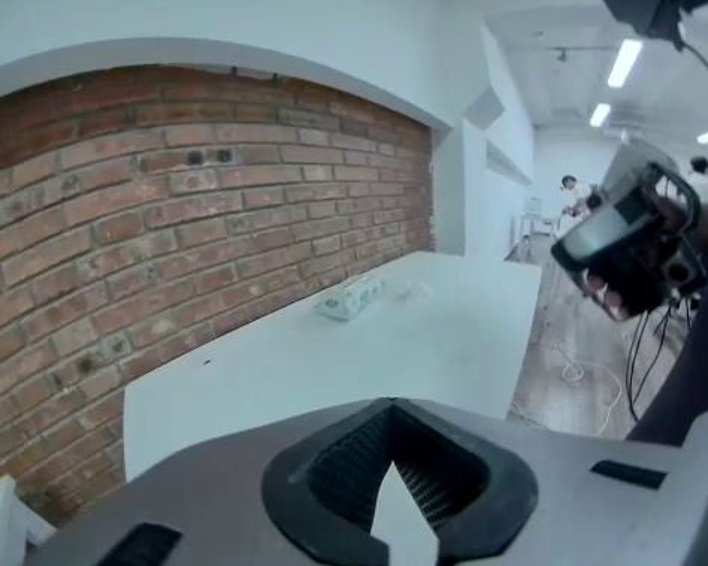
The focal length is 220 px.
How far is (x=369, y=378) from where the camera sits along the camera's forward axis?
0.336 m

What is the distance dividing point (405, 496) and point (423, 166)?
4.044 feet

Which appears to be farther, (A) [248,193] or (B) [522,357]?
(A) [248,193]

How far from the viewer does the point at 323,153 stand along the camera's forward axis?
2.177 ft

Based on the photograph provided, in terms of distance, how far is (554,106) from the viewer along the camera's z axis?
255.7 centimetres

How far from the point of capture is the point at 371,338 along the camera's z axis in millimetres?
438

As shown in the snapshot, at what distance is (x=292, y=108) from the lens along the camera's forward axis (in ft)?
1.832

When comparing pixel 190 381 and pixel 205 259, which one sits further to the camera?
pixel 205 259

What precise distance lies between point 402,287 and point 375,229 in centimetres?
32.4

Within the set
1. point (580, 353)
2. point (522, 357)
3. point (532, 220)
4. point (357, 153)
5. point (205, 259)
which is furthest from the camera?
point (532, 220)

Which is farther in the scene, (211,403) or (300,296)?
(300,296)

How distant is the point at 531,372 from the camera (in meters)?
1.020

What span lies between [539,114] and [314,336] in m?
5.671

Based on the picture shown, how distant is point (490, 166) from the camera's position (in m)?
1.874

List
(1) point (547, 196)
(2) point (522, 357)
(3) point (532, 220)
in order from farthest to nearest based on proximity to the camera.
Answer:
(1) point (547, 196) > (3) point (532, 220) > (2) point (522, 357)

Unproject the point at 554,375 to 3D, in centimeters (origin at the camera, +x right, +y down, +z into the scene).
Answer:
(114.7, 54.2, 94.2)

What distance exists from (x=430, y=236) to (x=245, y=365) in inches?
43.09

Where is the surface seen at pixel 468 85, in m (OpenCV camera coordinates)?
(0.521, -0.981, 0.812)

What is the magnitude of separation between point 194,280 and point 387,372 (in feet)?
1.549

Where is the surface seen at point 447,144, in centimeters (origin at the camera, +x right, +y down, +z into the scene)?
(46.4, -73.1, 100.4)

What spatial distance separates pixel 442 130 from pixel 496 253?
190.5cm

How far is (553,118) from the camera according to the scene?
2.927 meters

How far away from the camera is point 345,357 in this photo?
392 millimetres
